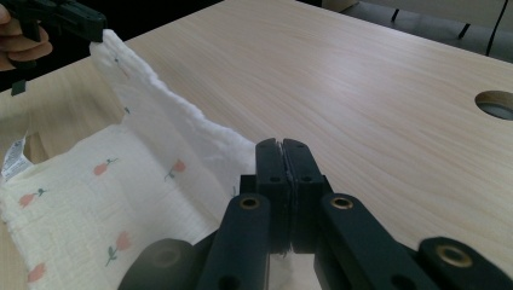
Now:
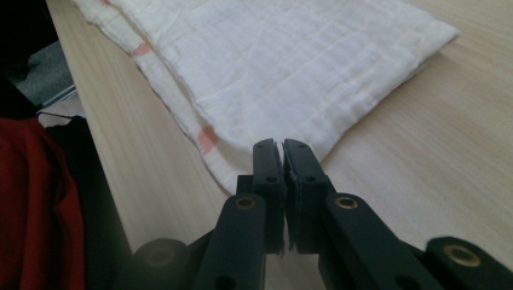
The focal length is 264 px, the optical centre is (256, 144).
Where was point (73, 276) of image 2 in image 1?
out of view
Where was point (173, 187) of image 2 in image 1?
out of view
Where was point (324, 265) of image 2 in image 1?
on the gripper
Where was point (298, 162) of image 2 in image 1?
on the gripper
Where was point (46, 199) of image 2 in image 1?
out of view
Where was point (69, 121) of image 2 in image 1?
out of view
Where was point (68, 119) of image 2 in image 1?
out of view
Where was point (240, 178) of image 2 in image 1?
on the gripper
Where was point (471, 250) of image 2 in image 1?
on the gripper
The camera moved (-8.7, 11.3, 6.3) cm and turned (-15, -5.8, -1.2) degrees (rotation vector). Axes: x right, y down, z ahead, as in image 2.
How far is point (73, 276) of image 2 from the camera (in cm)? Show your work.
Same point in image 1: out of view, so can't triangulate
Depth by eye ≈ 17.3 cm
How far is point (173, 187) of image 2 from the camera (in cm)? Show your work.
Same point in image 1: out of view, so can't triangulate
Depth by eye ≈ 13.7 cm
